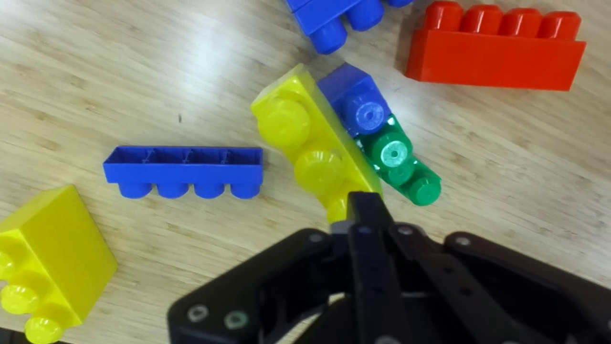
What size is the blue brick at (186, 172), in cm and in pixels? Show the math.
True size ~ 13.0 cm
Edges: (104, 172), (262, 172)
Size in the image = 262 - 104 = 158 px
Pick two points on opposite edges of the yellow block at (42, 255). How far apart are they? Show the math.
True size ~ 10.5 cm
Edges: (17, 210), (81, 323)
Size in the image = sqrt((81 - 17)**2 + (323 - 210)**2) = 130 px
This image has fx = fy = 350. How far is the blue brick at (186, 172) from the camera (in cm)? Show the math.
Distance = focal length * true size / size in the image = 350 * 13.0 / 158 = 28.8 cm
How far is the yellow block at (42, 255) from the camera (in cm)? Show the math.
Distance = focal length * true size / size in the image = 350 * 10.5 / 130 = 28.3 cm
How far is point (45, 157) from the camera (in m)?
0.316
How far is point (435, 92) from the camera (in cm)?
30.8
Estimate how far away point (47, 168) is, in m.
0.320
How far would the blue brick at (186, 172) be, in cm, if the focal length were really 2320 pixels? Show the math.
Distance = focal length * true size / size in the image = 2320 * 13.0 / 158 = 190.9 cm
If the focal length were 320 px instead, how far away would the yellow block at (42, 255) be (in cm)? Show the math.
Distance = focal length * true size / size in the image = 320 * 10.5 / 130 = 25.8 cm
